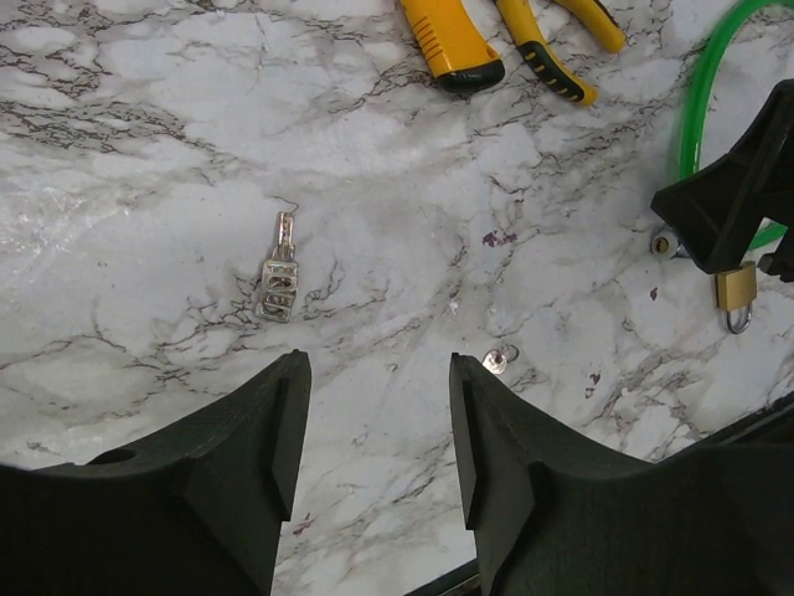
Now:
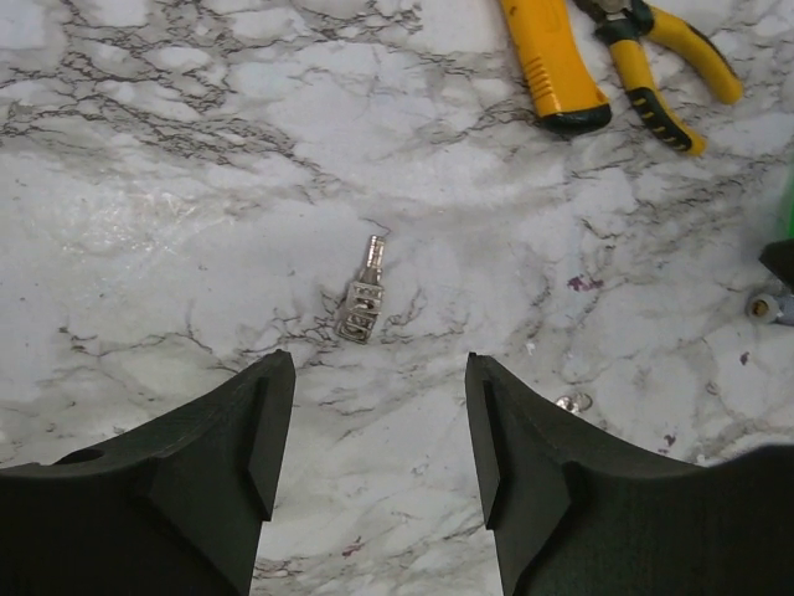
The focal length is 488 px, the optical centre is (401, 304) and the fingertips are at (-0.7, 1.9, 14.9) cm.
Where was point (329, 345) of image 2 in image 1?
[250, 328]
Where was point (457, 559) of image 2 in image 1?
[408, 520]
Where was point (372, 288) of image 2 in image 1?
[287, 265]
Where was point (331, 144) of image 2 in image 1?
[225, 122]
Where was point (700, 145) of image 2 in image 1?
[592, 95]
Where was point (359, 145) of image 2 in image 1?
[254, 121]
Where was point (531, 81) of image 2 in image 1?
[422, 41]
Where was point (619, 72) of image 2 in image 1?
[508, 28]
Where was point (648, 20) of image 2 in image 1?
out of view
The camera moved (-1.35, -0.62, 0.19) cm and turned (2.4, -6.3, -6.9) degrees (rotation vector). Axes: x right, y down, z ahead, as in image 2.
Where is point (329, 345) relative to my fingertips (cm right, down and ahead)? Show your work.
In image 1: (250, 328)
Lens distortion: small
Without the rotation = (250, 328) rotated by (-2.4, 6.3, 6.9) degrees = (304, 333)
Disparity in x = 304 - 329 = -25 px
Pixels from centre = 304 - 401 = -97 px
Depth = (focal length × move right - pixels from centre × move ahead) / disparity = (488 × (-1.35) - (-97) × 0.19) / (-25) = (-658.8 - (-18.43)) / (-25) = -640.37 / (-25) = 25.6 cm
Right of the camera = (x - centre x) × depth / focal length = (329 - 401) × 25.6 / 488 = -3.8 cm
Down from the camera = (y - centre y) × depth / focal length = (345 - 304) × 25.6 / 488 = 2.2 cm
From the fingertips = (right, down, depth) - fingertips = (-3.8, 2.2, 25.6) - (-0.7, 1.9, 14.9) = (-3.1, 0.3, 10.7) cm
Between the fingers? no
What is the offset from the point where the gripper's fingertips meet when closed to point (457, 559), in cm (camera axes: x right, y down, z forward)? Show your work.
In image 1: (408, 520)
Lens distortion: small
Without the rotation = (408, 520) rotated by (-2.4, 6.3, 6.9) degrees = (435, 549)
Disparity in x = 435 - 457 = -22 px
Pixels from centre = 435 - 401 = 34 px
Depth = (focal length × move right - pixels from centre × move ahead) / disparity = (488 × (-1.35) - 34 × 0.19) / (-22) = (-658.8 - 6.46) / (-22) = -665.26 / (-22) = 30.2 cm
Right of the camera = (x - centre x) × depth / focal length = (457 - 401) × 30.2 / 488 = 3.5 cm
Down from the camera = (y - centre y) × depth / focal length = (559 - 304) × 30.2 / 488 = 15.8 cm
From the fingertips = (right, down, depth) - fingertips = (3.5, 15.8, 30.2) - (-0.7, 1.9, 14.9) = (4.2, 13.9, 15.3) cm
Between the fingers? no
